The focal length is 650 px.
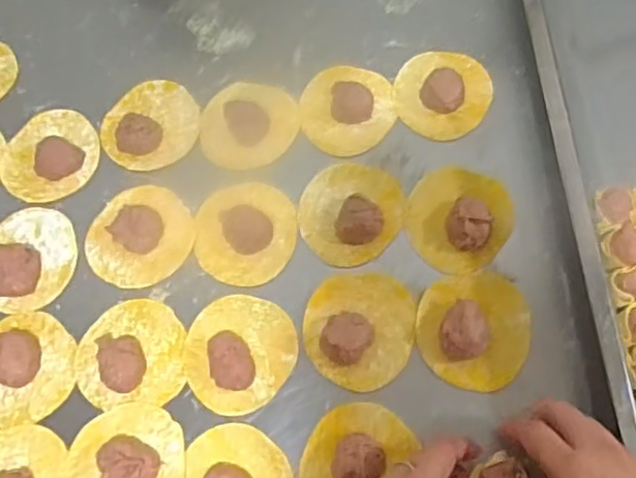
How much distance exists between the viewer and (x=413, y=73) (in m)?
0.53

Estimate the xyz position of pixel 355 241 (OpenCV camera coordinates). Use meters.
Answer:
(0.028, 0.002, 0.481)

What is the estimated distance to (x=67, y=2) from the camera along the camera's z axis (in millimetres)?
622

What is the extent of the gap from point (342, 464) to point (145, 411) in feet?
0.49

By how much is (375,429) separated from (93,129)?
0.34 meters

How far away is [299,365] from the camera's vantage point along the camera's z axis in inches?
18.56

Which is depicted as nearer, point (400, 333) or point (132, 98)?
point (400, 333)

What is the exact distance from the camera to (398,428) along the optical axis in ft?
1.47

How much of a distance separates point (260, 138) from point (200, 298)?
0.14m

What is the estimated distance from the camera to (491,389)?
44.1 cm

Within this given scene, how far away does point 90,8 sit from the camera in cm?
61.8

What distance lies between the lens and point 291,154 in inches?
20.68

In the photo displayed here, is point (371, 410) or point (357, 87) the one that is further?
point (357, 87)

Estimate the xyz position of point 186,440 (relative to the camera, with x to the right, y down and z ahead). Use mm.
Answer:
(-90, 139, 466)

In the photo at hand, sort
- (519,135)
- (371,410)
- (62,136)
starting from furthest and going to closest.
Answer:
(62,136), (519,135), (371,410)

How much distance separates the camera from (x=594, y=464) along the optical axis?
13.48 inches

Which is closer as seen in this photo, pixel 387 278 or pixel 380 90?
pixel 387 278

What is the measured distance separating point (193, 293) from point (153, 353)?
5.1 centimetres

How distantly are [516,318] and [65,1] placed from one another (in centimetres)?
50.3

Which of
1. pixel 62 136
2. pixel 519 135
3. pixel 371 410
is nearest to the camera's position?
pixel 371 410

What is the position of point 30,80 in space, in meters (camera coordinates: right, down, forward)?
(-0.256, -0.143, 0.593)

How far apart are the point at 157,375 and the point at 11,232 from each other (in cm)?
17.7

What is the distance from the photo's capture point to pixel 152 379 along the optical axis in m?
0.48
